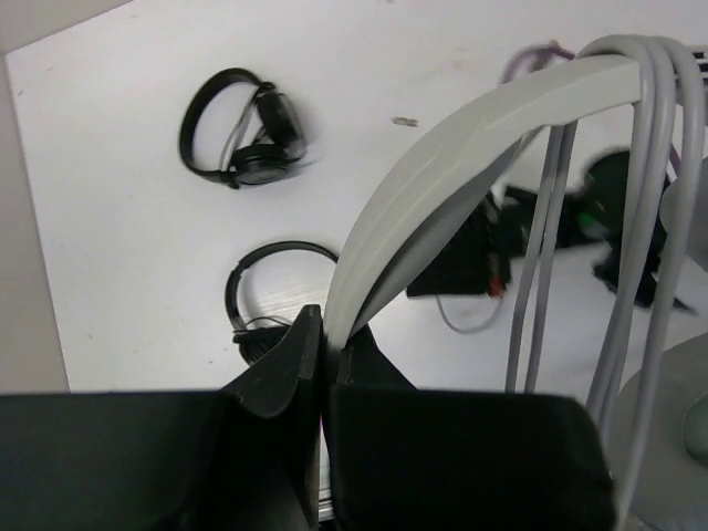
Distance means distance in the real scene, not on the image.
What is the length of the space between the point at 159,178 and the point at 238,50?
0.208m

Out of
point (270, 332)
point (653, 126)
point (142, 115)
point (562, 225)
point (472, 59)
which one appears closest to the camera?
point (653, 126)

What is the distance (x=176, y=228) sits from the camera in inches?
23.23

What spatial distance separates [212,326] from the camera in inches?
22.48

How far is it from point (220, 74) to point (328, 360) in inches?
22.16

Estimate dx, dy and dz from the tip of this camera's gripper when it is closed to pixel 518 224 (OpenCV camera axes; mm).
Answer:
(151, -57, 234)

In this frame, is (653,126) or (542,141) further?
(542,141)

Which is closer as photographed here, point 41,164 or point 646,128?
point 646,128

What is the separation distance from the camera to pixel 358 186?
0.552 m

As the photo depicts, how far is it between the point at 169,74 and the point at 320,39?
8.68 inches

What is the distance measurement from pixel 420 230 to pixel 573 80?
4.8 cm

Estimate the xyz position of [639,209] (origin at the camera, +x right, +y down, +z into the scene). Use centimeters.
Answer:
(6.8, -1.4, 10.3)

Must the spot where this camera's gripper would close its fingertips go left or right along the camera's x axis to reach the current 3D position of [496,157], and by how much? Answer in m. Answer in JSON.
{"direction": "right", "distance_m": 0.039}

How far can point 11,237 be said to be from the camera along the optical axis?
588 millimetres

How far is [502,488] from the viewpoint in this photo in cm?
3.0

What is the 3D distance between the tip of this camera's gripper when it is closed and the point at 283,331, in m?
0.362

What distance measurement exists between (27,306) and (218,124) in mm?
356

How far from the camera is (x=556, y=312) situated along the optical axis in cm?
50.1

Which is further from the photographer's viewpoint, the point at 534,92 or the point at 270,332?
the point at 270,332

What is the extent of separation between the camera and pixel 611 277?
0.384 m

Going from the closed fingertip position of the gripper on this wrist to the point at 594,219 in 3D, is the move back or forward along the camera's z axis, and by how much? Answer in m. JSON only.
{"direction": "forward", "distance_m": 0.171}

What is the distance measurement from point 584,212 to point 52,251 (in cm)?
67.7

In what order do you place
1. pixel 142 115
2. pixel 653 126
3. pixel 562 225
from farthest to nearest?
1. pixel 142 115
2. pixel 562 225
3. pixel 653 126

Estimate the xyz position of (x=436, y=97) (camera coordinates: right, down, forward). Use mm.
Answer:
(103, -216, 544)

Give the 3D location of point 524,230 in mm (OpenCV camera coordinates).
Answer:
(152, -35, 385)

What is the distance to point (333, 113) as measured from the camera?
0.565m

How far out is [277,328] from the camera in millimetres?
504
